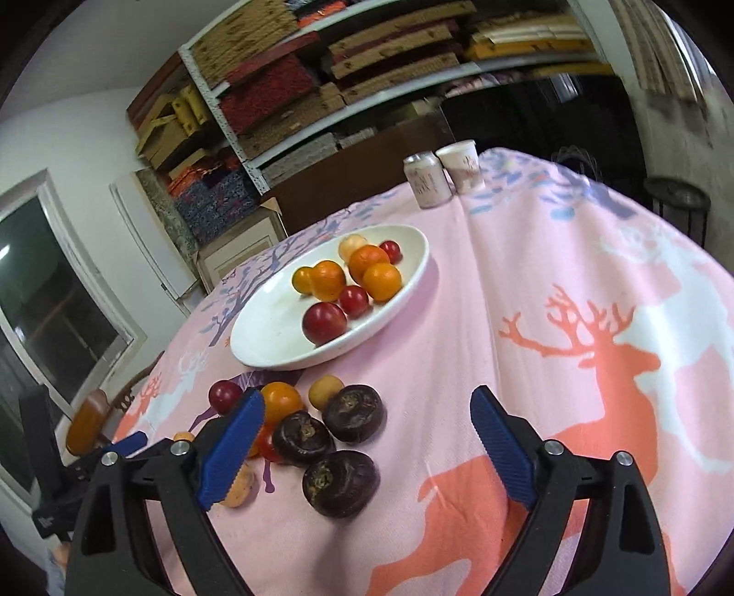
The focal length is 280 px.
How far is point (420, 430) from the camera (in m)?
0.16
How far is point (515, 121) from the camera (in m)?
0.81
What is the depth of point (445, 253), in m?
0.31
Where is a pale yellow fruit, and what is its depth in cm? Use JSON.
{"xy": [325, 388], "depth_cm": 20.3}
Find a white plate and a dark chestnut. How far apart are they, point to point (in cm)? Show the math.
White plate: pixel (269, 338), depth ≈ 32.4 cm
Dark chestnut: pixel (353, 415), depth ≈ 17.3 cm
Difference across the image ≈ 11.5 cm
Depth difference = 32.4 - 17.3 = 15.1 cm
Straight-line distance = √(difference across the image² + depth difference²) = √(11.5² + 15.1²) = 19.0 cm
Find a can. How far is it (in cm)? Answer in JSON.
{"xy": [424, 170], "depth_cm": 41.3}
